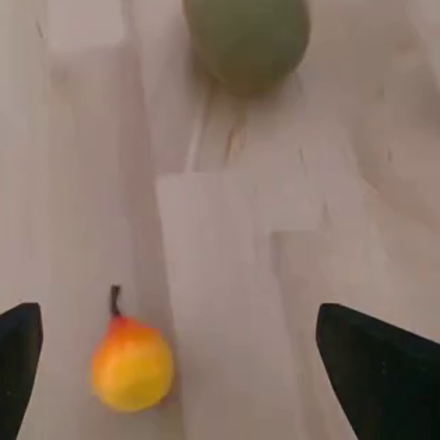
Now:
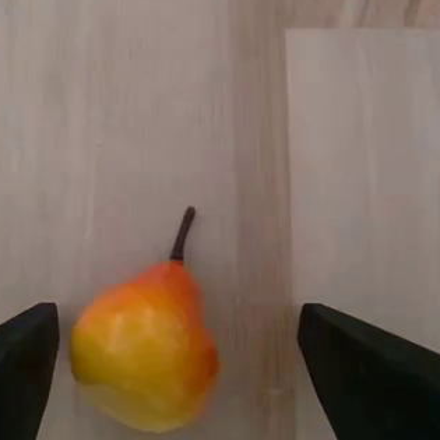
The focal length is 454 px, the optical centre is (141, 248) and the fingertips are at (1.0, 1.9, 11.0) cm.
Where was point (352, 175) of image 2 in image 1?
[204, 258]
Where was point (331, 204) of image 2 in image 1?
[194, 278]
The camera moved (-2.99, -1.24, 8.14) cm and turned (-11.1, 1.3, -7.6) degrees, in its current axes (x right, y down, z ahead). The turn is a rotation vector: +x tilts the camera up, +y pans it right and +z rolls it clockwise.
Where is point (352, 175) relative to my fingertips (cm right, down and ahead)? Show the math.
Same point in image 1: (204, 258)
Lens distortion: small
With the camera's turn undone = (204, 258) rotated by (11.1, -1.3, 7.6) degrees = (198, 177)
Parallax in x = 198 - 352 = -154 px
Pixels from centre = 198 - 141 = 57 px
Depth = (focal length × move right - pixels from centre × move ahead) / parallax = (454 × (-2.99) - 57 × 8.14) / (-154) = (-1357.46 - 463.98) / (-154) = -1821.44 / (-154) = 11.8 cm
Right of the camera = (x - centre x) × depth / focal length = (352 - 141) × 11.8 / 454 = 5.5 cm
Down from the camera = (y - centre y) × depth / focal length = (175 - 248) × 11.8 / 454 = -1.9 cm
From the fingertips = (right, down, depth) - fingertips = (5.5, -1.9, 11.8) - (1.0, 1.9, 11.0) = (4.5, -3.8, 0.8) cm
Is that point where the fingertips would close? no
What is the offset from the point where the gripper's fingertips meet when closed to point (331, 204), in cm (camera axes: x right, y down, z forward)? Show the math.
Same point in image 1: (194, 278)
Lens distortion: small
With the camera's turn undone = (194, 278) rotated by (11.1, -1.3, 7.6) degrees = (185, 196)
Parallax in x = 185 - 331 = -146 px
Pixels from centre = 185 - 141 = 44 px
Depth = (focal length × move right - pixels from centre × move ahead) / parallax = (454 × (-2.99) - 44 × 8.14) / (-146) = (-1357.46 - 358.16) / (-146) = -1715.62 / (-146) = 11.8 cm
Right of the camera = (x - centre x) × depth / focal length = (331 - 141) × 11.8 / 454 = 4.9 cm
Down from the camera = (y - centre y) × depth / focal length = (204 - 248) × 11.8 / 454 = -1.1 cm
From the fingertips = (right, down, depth) - fingertips = (4.9, -1.1, 11.8) - (1.0, 1.9, 11.0) = (3.9, -3.0, 0.8) cm
Is that point where the fingertips would close? no
